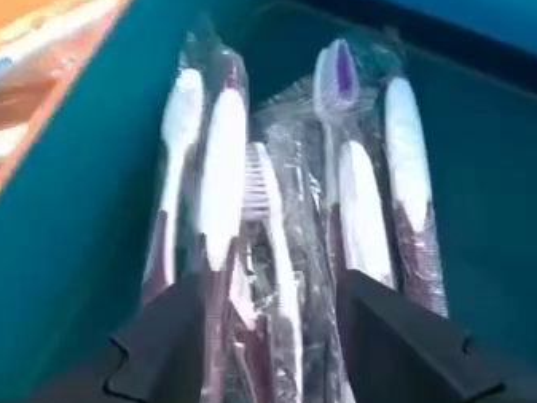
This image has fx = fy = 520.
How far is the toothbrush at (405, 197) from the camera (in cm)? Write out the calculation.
Real size ≈ 1.3 cm
Opposite edges: (392, 200), (430, 194)
Size in pixels = sqrt((430 - 392)^2 + (200 - 194)^2) = 38 px
Distance = focal length * real size / size in pixels = 520 * 1.3 / 38 = 17.8 cm
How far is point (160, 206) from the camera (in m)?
0.17
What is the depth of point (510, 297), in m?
0.17
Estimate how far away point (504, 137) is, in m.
0.19
